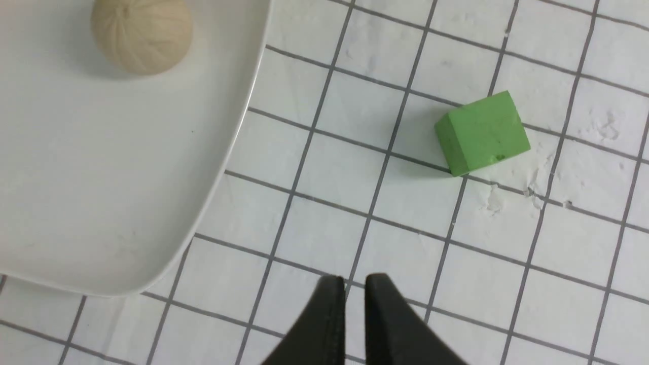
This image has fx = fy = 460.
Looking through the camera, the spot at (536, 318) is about 11 in away.
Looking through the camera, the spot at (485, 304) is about 11 in away.
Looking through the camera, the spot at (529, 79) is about 11 in away.
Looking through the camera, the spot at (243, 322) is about 11 in away.
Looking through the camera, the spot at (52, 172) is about 11 in away.
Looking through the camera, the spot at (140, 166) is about 11 in away.
